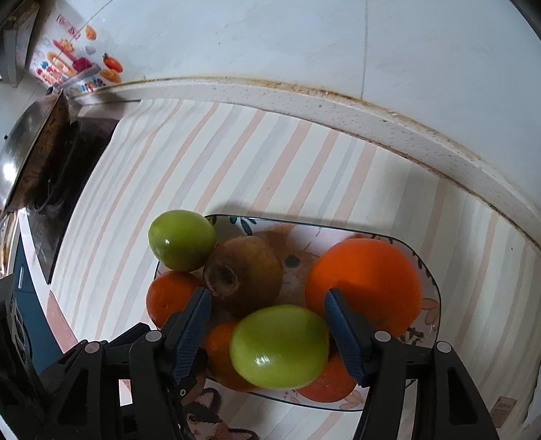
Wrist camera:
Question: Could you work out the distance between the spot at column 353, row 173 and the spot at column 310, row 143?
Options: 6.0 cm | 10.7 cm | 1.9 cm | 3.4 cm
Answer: 6.0 cm

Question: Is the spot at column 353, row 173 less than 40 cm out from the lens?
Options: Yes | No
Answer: Yes

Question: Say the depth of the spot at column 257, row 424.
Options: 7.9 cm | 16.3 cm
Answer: 16.3 cm

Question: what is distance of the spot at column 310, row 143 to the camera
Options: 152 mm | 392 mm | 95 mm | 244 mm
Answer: 244 mm

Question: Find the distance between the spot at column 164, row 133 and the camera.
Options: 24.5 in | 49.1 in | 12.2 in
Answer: 12.2 in

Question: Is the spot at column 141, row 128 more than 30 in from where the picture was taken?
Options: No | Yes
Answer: No

